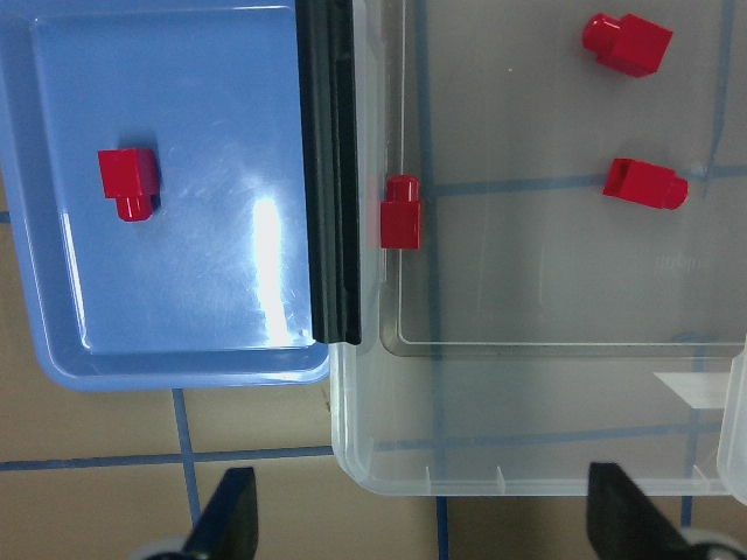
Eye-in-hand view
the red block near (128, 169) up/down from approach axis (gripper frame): 117 mm up.
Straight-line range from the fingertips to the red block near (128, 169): 368 mm.
